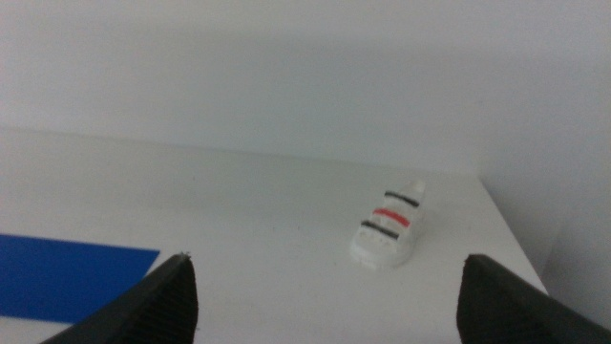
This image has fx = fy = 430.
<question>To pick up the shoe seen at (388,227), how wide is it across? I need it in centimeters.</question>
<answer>5.3</answer>
